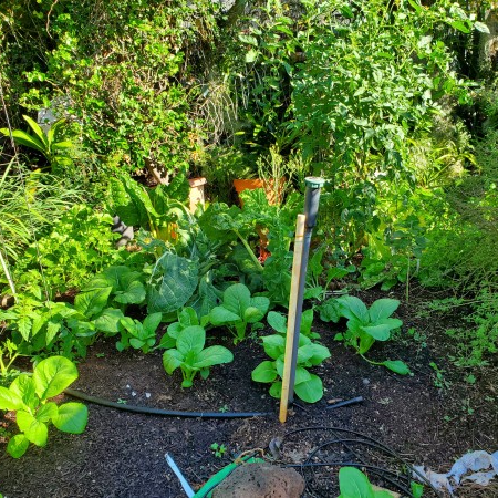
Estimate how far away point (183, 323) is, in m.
2.566
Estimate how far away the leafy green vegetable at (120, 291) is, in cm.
275.6
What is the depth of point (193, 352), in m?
2.311
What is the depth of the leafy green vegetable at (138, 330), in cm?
254.1
